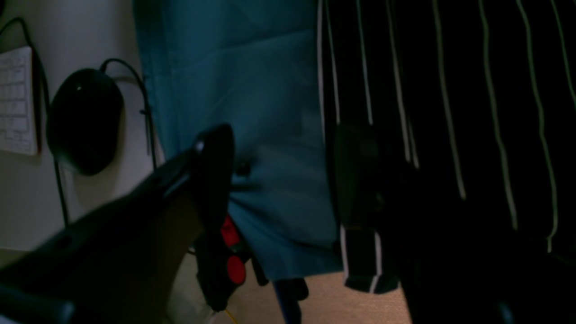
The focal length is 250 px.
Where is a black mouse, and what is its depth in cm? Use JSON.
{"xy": [84, 109], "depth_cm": 23.4}
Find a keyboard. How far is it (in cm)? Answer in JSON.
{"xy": [19, 142], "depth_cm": 28.6}
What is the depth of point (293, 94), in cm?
20.3
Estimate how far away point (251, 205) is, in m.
0.220
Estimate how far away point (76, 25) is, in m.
0.259
